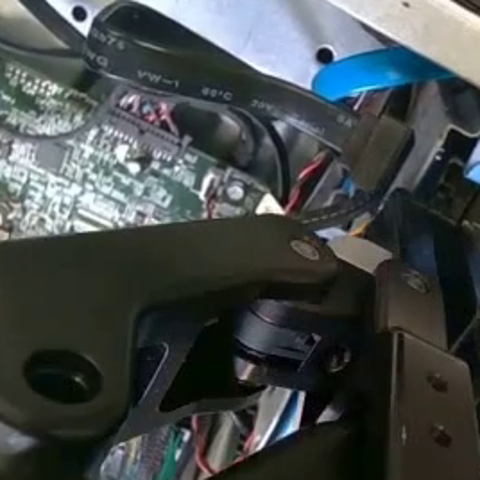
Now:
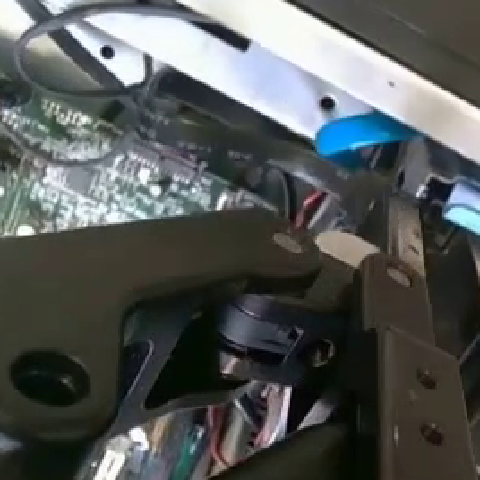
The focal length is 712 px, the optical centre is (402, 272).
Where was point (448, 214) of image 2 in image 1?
[470, 173]
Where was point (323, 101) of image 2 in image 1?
[320, 53]
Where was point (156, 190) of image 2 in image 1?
[135, 168]
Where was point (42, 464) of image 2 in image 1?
on the gripper
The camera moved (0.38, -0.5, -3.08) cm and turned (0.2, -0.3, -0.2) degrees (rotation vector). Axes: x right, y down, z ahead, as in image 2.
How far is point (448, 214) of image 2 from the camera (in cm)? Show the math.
Match in image 1: (470, 173)
Lens distortion: small
Without the rotation = (470, 173) rotated by (-0.2, 0.3, 0.2) degrees = (474, 176)
Parallax in y = 176 - 214 = -38 px
Pixels from centre = 176 - 272 = -96 px
Depth = (focal length × move down - pixels from centre × move ahead) / parallax = (712 × (-0.5) - (-96) × (-3.08)) / (-38) = (-356 - 295.68) / (-38) = -651.68 / (-38) = 17.1 cm
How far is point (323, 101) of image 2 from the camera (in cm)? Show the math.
Match in image 1: (320, 53)
Lens distortion: small
Without the rotation = (320, 53) rotated by (-0.2, 0.3, 0.2) degrees = (325, 56)
Parallax in y = 56 - 101 = -45 px
Pixels from centre = 56 - 272 = -216 px
Depth = (focal length × move down - pixels from centre × move ahead) / parallax = (712 × (-0.5) - (-216) × (-3.08)) / (-45) = (-356 - 665.28) / (-45) = -1021.28 / (-45) = 22.7 cm
